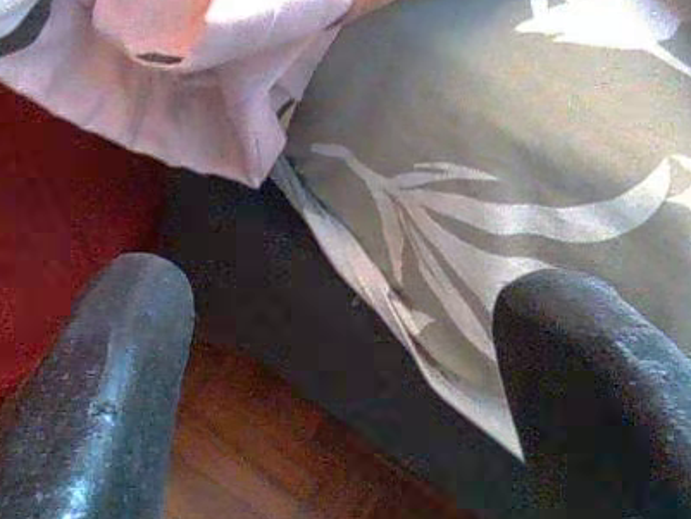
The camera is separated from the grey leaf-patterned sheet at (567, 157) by 11.1 inches.
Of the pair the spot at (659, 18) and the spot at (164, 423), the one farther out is the spot at (659, 18).
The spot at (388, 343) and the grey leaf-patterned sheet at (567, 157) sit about 6.8 inches from each other.
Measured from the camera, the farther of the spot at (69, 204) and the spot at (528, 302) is the spot at (69, 204).
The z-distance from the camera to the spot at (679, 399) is 2.8 inches.
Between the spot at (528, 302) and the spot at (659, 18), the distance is 8.6 inches.
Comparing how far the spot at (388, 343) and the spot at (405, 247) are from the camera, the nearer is the spot at (405, 247).
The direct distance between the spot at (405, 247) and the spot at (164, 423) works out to 11.0 inches.
